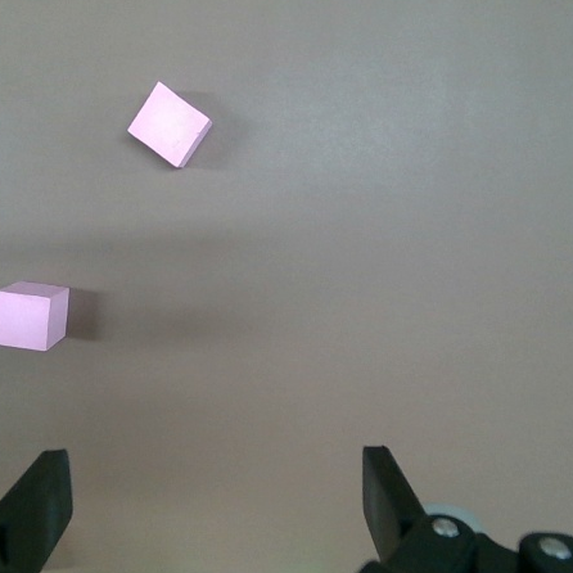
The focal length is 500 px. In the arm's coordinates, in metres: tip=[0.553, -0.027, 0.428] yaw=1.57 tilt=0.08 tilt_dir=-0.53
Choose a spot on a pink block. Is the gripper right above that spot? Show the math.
Pink block: at (168, 123)
Spot straight below the gripper: (252, 256)
Gap right in the image ≈ -0.084 m
Gap up in the image ≈ 0.148 m
Image right, in the arm's axes = (cos(yaw), sin(yaw)) = (cos(1.57), sin(1.57)) = (0.001, 1.000)
Image up, in the arm's axes = (-sin(yaw), cos(yaw)) = (-1.000, 0.001)
Move = gap right × image right + gap up × image up = -0.084 × (0.001, 1.000) + 0.148 × (-1.000, 0.001) = (-0.148, -0.084) m
Target = tip + move = (0.553, -0.027) + (-0.148, -0.084) = (0.405, -0.111) m
Length of the move = √((-0.148)² + (-0.084)²) = 0.170 m
Lined up (within 0.02 m)? 0.170 ≥ 0.02, so no
